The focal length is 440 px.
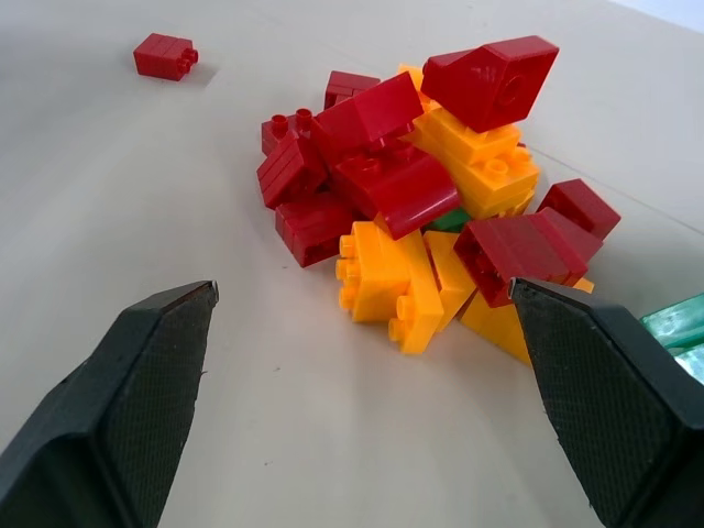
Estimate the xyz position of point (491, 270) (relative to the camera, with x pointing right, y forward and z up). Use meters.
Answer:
(0.053, 0.157, -0.002)

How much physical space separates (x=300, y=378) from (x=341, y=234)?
0.207 ft

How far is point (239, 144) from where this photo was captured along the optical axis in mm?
251

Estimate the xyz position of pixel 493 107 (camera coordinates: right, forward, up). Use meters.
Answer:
(0.055, 0.161, 0.058)

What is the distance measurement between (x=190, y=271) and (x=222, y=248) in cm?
1.9

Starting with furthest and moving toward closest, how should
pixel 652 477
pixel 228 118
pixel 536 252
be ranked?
pixel 228 118 > pixel 536 252 > pixel 652 477

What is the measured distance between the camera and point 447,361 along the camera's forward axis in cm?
18.1

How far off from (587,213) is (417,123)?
87 mm

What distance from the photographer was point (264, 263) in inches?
7.97

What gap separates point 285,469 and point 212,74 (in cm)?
26.0

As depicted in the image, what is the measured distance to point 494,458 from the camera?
156 mm

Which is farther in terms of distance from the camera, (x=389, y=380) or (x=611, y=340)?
(x=389, y=380)

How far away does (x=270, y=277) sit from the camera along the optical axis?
0.651ft

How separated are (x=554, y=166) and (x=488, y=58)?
0.499 ft

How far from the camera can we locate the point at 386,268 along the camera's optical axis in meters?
0.164

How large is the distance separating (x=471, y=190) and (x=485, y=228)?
0.081ft

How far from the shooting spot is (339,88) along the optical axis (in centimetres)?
22.7

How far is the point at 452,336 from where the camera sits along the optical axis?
0.187 metres

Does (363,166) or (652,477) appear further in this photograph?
(363,166)

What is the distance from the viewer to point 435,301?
0.517 feet

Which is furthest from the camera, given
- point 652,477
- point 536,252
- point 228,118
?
point 228,118

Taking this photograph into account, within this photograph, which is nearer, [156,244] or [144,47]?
[156,244]

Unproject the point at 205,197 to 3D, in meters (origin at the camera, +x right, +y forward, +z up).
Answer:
(-0.073, 0.223, 0.034)
